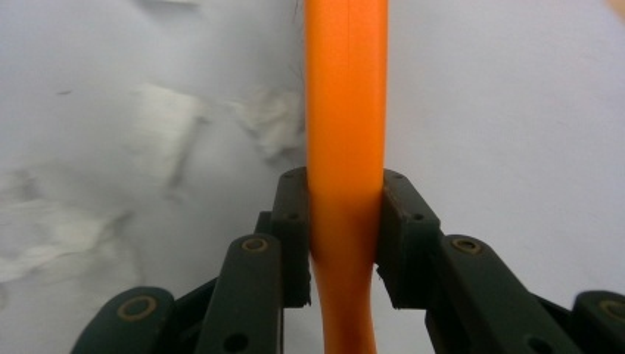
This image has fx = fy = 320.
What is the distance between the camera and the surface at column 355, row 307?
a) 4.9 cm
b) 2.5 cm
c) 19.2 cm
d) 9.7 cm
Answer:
d)
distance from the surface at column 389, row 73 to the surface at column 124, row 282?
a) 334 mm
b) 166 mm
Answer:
b)
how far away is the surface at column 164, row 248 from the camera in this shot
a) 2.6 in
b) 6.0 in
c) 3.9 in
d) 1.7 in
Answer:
b)
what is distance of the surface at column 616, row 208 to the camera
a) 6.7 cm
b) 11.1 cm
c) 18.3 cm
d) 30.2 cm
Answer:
c)
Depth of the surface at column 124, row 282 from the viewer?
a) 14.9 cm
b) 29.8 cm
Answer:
a)
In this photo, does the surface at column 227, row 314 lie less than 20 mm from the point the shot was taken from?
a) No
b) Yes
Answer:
a)
